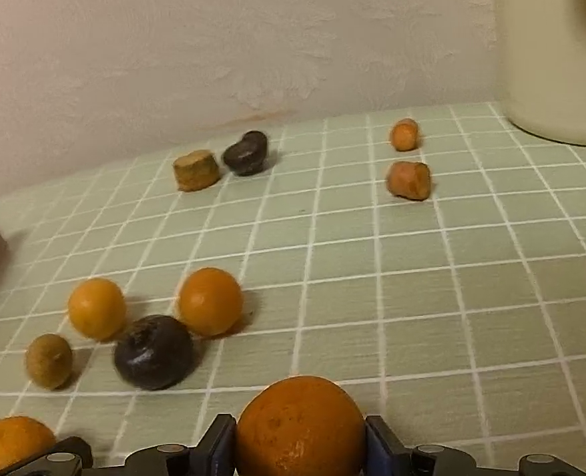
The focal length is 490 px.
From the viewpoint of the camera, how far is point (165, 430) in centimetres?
19.5

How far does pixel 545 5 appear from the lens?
0.944 ft

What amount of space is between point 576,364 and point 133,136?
0.47 m

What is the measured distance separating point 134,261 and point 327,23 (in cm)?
27.9

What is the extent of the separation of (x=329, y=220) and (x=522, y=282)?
126 mm

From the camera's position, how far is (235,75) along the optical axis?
1.550ft

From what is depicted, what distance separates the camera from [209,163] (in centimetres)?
38.9

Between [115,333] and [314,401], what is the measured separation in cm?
17.2

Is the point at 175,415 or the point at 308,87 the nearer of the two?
the point at 175,415

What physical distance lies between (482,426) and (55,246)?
34.5 cm

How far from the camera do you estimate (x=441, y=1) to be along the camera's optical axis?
0.41 m

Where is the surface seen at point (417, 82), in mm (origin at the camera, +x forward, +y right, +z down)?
(456, 118, -152)

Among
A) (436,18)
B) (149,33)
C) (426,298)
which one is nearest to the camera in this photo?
(426,298)

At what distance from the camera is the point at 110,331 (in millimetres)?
249

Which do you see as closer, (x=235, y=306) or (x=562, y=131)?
(x=235, y=306)

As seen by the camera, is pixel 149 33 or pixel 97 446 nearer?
pixel 97 446

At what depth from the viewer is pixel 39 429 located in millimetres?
170

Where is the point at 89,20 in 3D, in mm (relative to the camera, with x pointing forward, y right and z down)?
(448, -205, -228)

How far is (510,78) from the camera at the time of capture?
36.0cm

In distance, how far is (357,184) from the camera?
1.117 feet

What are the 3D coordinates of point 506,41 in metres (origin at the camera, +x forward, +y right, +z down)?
(0.344, 0.163, -0.157)

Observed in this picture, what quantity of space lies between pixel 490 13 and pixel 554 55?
13.2 centimetres

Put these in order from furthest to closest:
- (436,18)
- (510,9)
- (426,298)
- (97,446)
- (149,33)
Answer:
(149,33) > (436,18) > (510,9) > (426,298) > (97,446)
